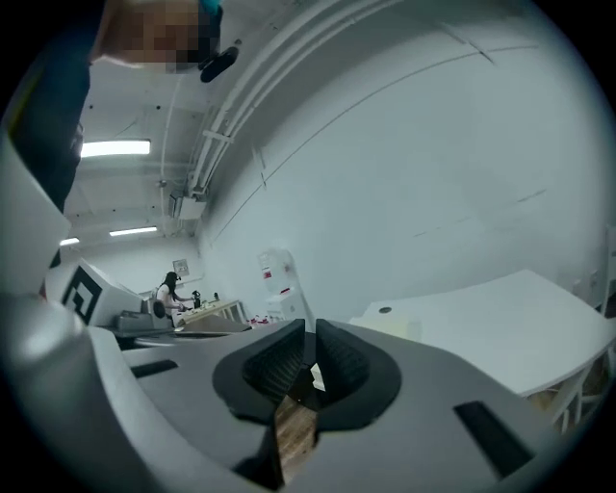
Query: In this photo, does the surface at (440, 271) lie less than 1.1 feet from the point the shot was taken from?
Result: nope
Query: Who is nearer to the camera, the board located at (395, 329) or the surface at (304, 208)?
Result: The board located at (395, 329), it seems.
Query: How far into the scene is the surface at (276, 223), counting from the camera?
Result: Close to 5.1 feet.
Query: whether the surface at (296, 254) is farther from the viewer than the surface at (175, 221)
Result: nope
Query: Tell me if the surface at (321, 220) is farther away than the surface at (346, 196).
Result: yep
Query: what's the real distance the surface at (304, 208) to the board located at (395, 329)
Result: Somewhere around 3.7 feet.
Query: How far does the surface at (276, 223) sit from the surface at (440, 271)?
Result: Around 4.9 feet.
